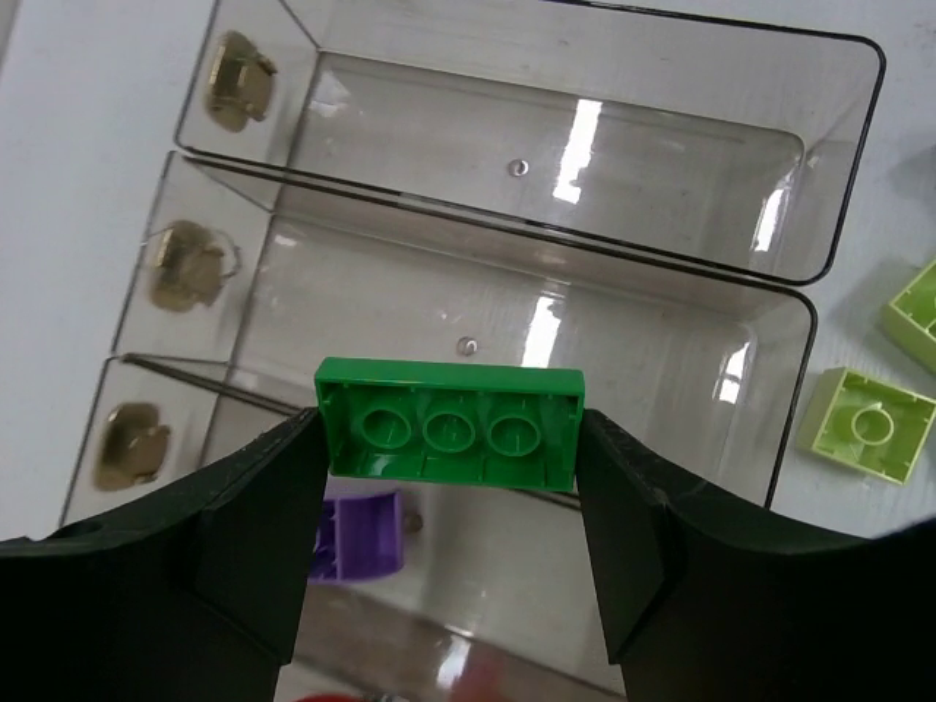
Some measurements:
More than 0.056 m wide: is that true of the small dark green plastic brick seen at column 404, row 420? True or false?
False
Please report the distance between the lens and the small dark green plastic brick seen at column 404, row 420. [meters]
0.136 m
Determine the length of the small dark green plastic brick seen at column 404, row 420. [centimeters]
6.1 cm
